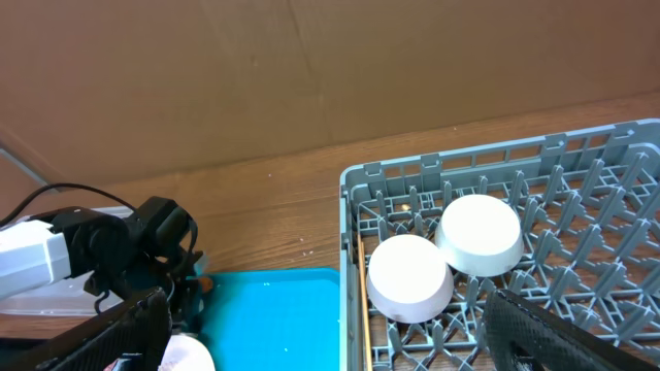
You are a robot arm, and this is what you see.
(1) how far is the white bowl @ 408,277 away from the gripper tips
Measure in m.
Solution: 0.354
